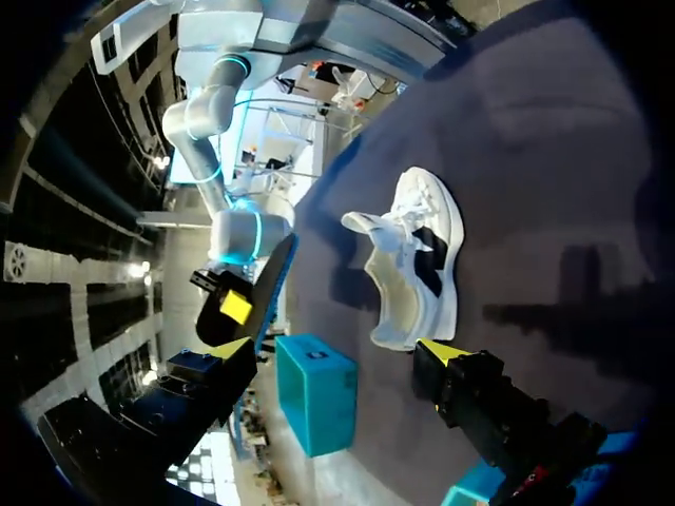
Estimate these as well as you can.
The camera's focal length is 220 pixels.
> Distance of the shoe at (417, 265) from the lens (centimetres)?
28 centimetres
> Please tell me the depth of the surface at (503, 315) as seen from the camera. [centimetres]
22 centimetres
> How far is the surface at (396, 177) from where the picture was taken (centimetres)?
44 centimetres
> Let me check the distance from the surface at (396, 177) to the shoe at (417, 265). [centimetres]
25 centimetres
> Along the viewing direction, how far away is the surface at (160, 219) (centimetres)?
473 centimetres
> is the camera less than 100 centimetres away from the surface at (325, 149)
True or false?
False
